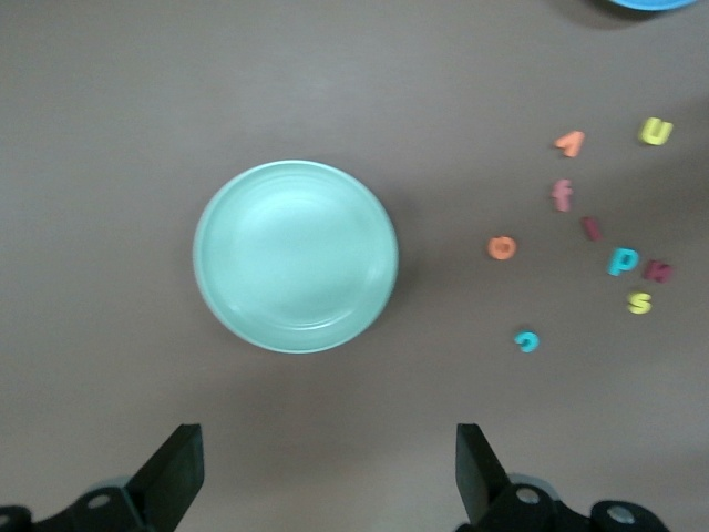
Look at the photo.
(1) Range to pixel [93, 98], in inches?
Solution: Its depth is about 15.7 inches.
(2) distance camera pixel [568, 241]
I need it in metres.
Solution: The depth is 0.465 metres.
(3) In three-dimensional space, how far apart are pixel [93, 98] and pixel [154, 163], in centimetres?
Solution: Approximately 7.7 centimetres.
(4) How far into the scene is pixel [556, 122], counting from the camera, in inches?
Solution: 17.0 inches, roughly.
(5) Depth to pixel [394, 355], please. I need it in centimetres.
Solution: About 48.8 centimetres from the camera.
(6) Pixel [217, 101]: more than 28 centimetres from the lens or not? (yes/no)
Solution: yes
